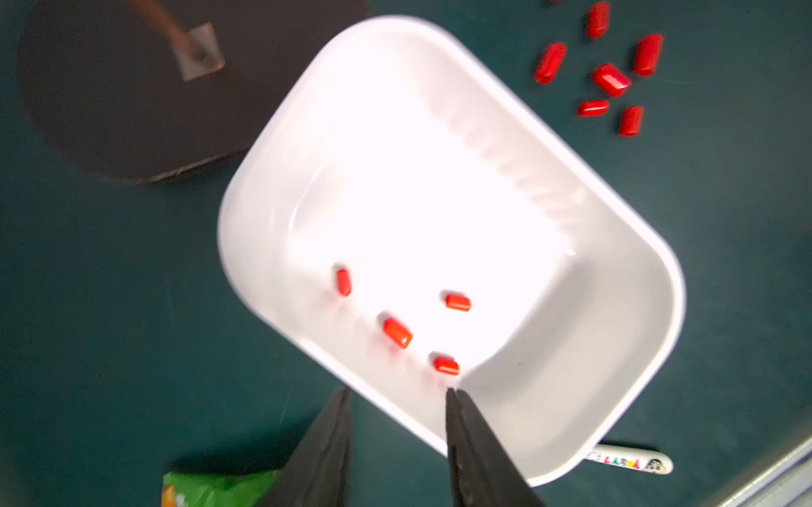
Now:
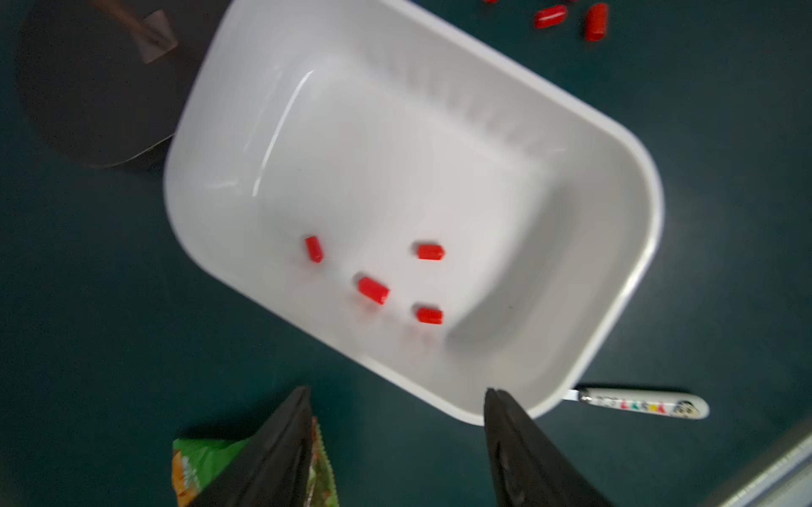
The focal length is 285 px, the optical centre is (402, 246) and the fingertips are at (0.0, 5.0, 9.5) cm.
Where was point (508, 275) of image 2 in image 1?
[525, 333]
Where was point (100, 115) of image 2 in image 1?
[124, 126]
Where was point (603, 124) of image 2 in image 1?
[636, 226]
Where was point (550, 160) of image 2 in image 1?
[581, 241]
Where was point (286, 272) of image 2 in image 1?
[314, 303]
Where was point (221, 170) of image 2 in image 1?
[269, 197]
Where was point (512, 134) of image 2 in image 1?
[550, 209]
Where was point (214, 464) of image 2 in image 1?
[216, 506]
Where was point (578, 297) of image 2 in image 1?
[588, 367]
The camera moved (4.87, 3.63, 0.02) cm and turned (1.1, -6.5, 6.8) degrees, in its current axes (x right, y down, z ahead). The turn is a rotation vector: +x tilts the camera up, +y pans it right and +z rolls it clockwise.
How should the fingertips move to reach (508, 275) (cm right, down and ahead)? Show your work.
Same point in image 1: (525, 333)
Lens distortion: small
With the camera's turn undone = (525, 333) rotated by (-1.1, 6.5, -6.8) degrees = (577, 326)
Shift in x = 577 - 508 = 69 px
Pixels from centre = 577 - 402 = 175 px
Depth = (focal length × move right - pixels from centre × move ahead) / shift = (285 × 4.87 - 175 × 0.02) / 69 = (1387.95 - 3.5) / 69 = 1384.45 / 69 = 20.1 cm
Right of the camera ≈ 7.6 cm
Down from the camera ≈ 1.9 cm
From the fingertips = (right, down, depth) - fingertips = (7.6, 1.9, 20.1) - (0.0, 5.0, 9.5) = (7.6, -3.1, 10.6) cm
Between the fingers? no
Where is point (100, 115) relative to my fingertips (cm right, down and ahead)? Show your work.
Same point in image 1: (124, 126)
Lens distortion: small
With the camera's turn undone = (124, 126) rotated by (-1.1, 6.5, -6.8) degrees = (172, 172)
Shift in x = 172 - 100 = 72 px
Pixels from centre = 172 - 402 = -230 px
Depth = (focal length × move right - pixels from centre × move ahead) / shift = (285 × 4.87 - (-230) × 0.02) / 72 = (1387.95 - (-4.6)) / 72 = 1392.55 / 72 = 19.3 cm
Right of the camera ≈ -20.5 cm
Down from the camera ≈ -8.4 cm
From the fingertips = (right, down, depth) - fingertips = (-20.5, -8.4, 19.3) - (0.0, 5.0, 9.5) = (-20.5, -13.4, 9.8) cm
Between the fingers? no
